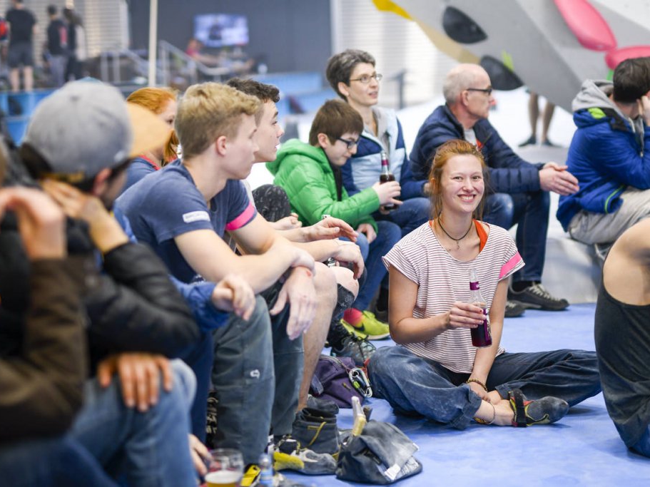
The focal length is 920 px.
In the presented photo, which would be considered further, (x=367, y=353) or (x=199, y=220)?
(x=367, y=353)

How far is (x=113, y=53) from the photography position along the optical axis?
16.0 metres

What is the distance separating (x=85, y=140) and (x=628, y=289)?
179 centimetres

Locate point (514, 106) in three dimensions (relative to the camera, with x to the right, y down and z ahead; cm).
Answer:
(329, -238, 1599)

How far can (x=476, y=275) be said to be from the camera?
3.49 m

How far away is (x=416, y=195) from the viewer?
17.1 ft

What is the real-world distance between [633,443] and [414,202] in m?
2.40

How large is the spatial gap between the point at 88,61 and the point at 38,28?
803 centimetres

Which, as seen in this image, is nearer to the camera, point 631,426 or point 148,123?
point 148,123

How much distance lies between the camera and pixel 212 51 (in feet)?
73.5

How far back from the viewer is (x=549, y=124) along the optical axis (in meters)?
9.49

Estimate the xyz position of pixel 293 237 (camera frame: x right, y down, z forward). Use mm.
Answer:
(-121, -22, 3538)

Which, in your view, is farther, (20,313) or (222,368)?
(222,368)

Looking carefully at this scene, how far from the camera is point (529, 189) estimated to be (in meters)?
5.31

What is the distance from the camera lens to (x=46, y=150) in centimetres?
177

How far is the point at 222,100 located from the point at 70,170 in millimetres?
945

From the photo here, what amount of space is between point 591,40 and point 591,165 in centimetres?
171

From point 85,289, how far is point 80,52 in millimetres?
19786

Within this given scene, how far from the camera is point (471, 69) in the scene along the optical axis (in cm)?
533

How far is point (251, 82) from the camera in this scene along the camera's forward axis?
381 centimetres

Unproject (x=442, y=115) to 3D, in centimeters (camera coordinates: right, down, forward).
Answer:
(68, -74, 533)

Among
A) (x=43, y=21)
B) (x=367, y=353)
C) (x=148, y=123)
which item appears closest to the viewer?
(x=148, y=123)

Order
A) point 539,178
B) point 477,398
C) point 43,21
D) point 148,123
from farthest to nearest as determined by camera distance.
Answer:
point 43,21 > point 539,178 > point 477,398 > point 148,123
